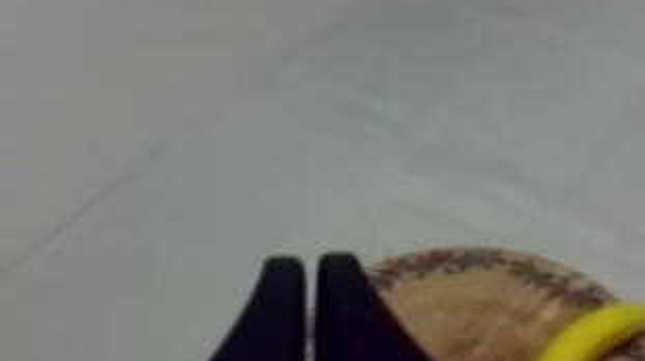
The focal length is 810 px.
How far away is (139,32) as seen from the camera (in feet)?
2.522

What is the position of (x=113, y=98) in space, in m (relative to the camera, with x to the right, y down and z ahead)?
(-0.207, -0.080, 0.774)

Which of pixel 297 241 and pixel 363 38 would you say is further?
pixel 363 38

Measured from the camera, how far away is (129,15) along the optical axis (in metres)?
0.753

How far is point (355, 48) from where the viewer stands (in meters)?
0.934

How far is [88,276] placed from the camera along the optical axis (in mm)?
751

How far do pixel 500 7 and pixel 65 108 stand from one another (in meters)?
0.521

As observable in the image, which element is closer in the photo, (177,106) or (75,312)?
(75,312)

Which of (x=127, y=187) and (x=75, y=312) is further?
(x=127, y=187)

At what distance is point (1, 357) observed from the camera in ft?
2.284

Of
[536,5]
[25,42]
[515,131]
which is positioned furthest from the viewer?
[536,5]

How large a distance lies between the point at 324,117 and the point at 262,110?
2.93 inches

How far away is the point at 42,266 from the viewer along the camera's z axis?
2.523ft

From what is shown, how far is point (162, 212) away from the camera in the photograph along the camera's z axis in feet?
2.609

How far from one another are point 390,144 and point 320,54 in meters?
0.186

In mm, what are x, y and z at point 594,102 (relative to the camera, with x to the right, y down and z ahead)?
(278, -77, 786)

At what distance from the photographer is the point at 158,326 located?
2.276 ft

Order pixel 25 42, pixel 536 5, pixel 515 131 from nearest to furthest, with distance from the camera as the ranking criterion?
pixel 25 42 → pixel 515 131 → pixel 536 5

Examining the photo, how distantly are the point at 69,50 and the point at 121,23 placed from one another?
0.202 feet

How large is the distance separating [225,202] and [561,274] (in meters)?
0.333

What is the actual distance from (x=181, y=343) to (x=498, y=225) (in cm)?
29.6

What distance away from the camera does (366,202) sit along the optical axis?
0.755 m

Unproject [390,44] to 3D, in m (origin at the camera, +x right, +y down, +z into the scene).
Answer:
(0.080, -0.158, 0.929)
